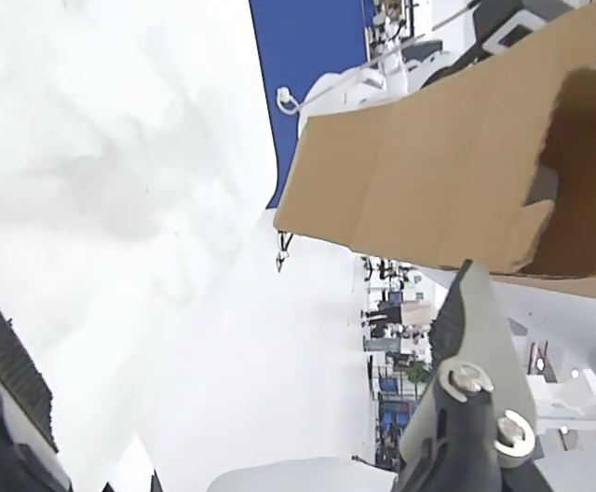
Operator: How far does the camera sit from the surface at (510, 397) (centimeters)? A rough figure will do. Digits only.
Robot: 9
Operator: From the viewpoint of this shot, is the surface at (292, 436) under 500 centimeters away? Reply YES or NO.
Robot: YES.
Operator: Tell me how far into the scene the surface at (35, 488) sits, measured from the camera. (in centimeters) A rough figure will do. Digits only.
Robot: 6
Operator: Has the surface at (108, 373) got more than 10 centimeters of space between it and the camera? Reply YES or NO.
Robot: YES.
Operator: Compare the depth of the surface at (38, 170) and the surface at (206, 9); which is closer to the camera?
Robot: surface at (38, 170)
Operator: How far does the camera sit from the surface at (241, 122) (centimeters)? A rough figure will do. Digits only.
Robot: 58
